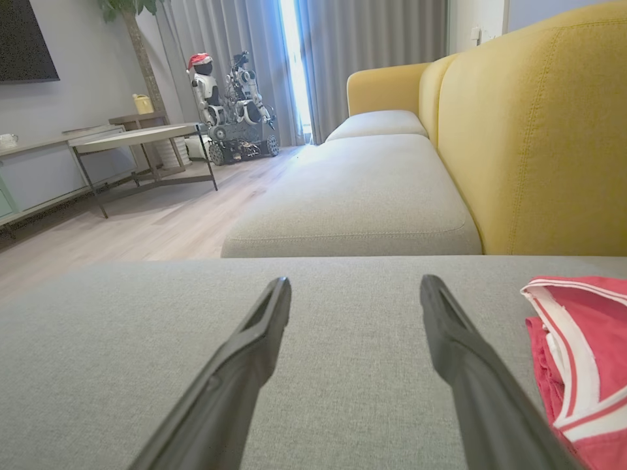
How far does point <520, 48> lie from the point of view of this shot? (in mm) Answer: About 507 millimetres
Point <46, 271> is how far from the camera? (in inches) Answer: About 61.6 inches
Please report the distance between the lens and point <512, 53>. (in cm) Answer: About 53.6 centimetres
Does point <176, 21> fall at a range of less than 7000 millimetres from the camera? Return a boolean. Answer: True
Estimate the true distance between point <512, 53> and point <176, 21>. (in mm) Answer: About 4101 millimetres
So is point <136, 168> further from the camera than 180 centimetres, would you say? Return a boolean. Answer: True
